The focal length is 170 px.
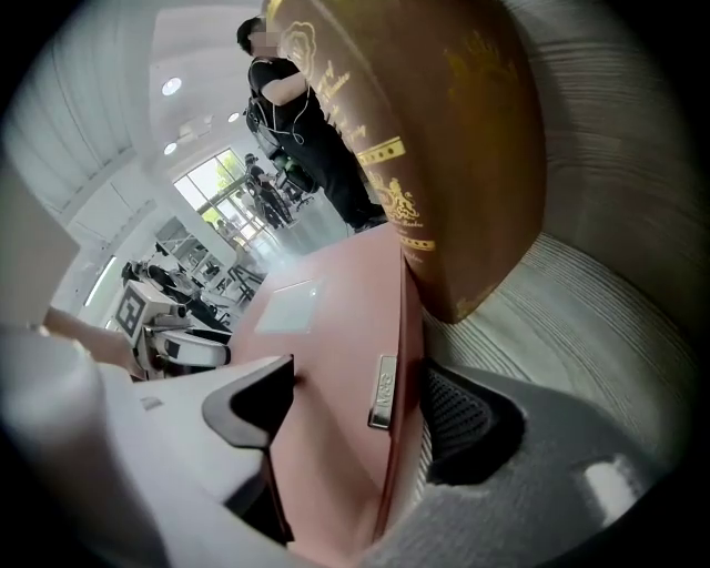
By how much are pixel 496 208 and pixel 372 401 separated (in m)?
0.12

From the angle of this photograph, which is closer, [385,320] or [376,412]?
[376,412]

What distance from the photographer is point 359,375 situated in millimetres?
94

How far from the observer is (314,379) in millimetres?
102

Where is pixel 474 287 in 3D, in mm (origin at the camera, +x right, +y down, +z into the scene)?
(79, 5, 97)

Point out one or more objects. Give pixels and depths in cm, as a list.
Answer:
- brown book (444,144): 4.8 cm
- pink binder (333,366): 10.3 cm

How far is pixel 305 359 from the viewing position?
0.371 feet

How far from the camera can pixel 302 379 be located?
0.340 feet

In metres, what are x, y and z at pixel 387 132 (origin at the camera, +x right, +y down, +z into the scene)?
(0.011, -0.050, 0.046)

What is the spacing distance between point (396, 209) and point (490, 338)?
0.351ft

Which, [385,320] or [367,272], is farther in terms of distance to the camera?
[367,272]

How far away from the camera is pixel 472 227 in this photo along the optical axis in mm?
72

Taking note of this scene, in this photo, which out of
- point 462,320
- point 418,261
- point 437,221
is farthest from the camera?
point 462,320

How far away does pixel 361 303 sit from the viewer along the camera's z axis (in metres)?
0.12

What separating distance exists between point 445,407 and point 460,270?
75mm

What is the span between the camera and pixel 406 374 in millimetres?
87

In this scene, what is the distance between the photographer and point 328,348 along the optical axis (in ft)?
0.36

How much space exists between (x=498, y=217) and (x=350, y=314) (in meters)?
0.11
